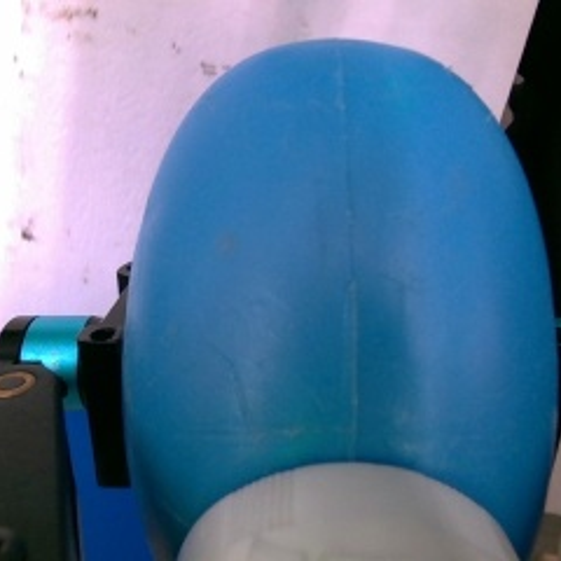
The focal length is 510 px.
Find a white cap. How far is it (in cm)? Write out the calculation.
Position in the image: (328, 510)
Opposite edges: (209, 511), (485, 511)
Apparent span = 485 - 209 = 276 px
Physical span ≈ 3.2 cm
Depth = focal length × physical span / apparent span = 510 × 3.2 / 276 = 5.9 cm
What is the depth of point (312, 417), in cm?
6.3
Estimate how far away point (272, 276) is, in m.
0.066
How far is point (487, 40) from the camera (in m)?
0.266
